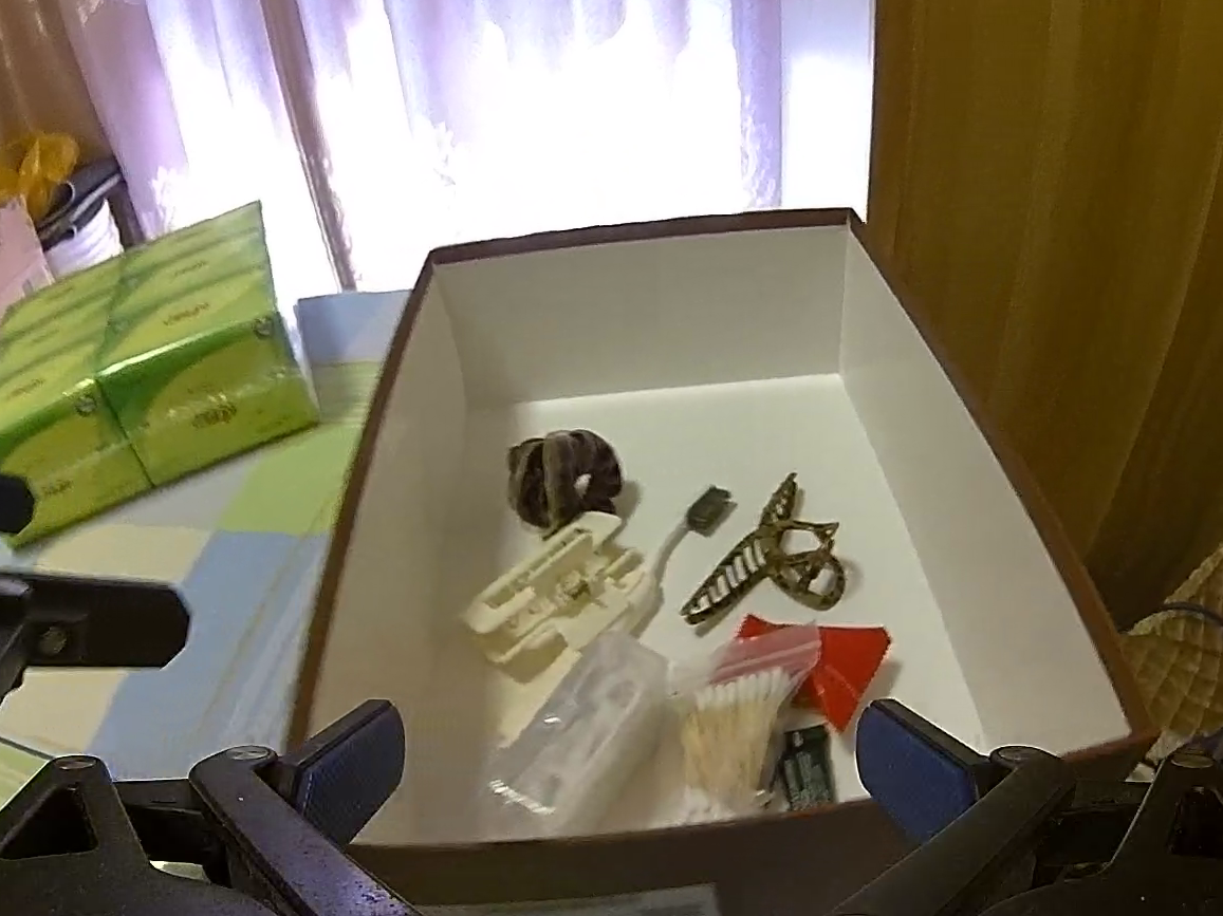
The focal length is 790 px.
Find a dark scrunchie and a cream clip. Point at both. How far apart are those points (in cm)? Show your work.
Dark scrunchie: pixel (561, 472), depth ≈ 36.8 cm
Cream clip: pixel (557, 596), depth ≈ 34.2 cm
Gap across the image ≈ 5.5 cm
Depth gap = 36.8 - 34.2 = 2.6 cm
Distance = √(gap across the image² + depth gap²) = √(5.5² + 2.6²) = 6.1 cm
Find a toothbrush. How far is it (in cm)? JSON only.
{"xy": [696, 521], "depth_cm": 39.5}
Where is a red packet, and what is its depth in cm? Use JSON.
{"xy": [848, 648], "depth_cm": 30.6}
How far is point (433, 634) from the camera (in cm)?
35.1
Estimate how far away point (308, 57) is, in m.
1.167
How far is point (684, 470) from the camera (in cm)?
43.2
